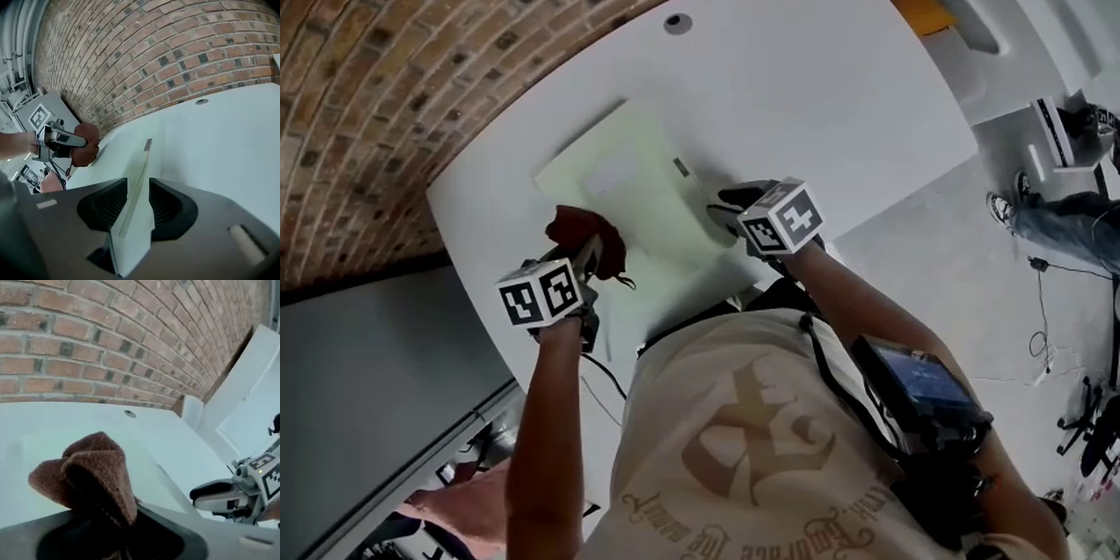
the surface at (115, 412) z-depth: 499 millimetres
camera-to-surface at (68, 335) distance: 287 millimetres
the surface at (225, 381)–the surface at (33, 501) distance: 1532 millimetres
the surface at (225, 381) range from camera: 1149 millimetres
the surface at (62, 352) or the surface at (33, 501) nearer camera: the surface at (33, 501)
